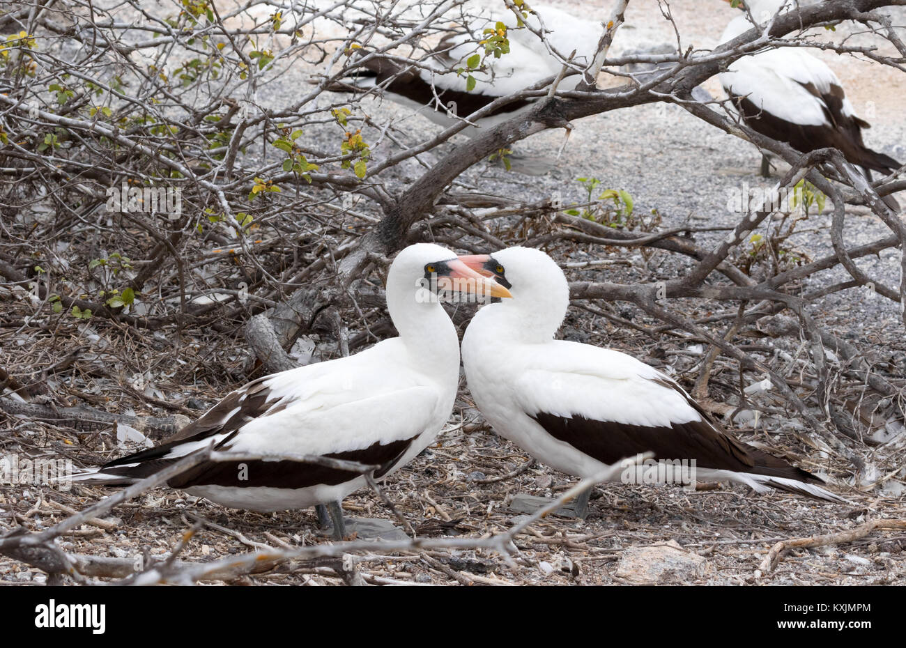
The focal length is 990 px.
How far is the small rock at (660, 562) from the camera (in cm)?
329.5
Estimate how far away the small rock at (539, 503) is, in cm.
410.5
